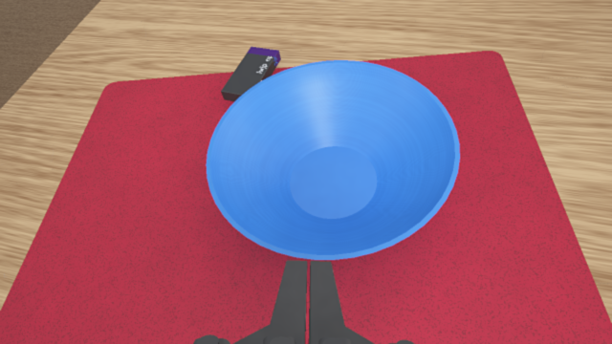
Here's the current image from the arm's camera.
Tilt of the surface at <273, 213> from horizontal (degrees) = 41
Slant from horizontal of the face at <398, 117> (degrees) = 44
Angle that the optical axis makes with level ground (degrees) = 54
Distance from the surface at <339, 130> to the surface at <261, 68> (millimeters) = 153
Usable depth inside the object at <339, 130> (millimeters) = 63
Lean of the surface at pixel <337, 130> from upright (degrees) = 51
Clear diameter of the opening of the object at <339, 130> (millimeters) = 223
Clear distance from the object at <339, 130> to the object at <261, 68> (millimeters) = 65
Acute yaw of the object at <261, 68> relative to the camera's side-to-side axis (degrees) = 69
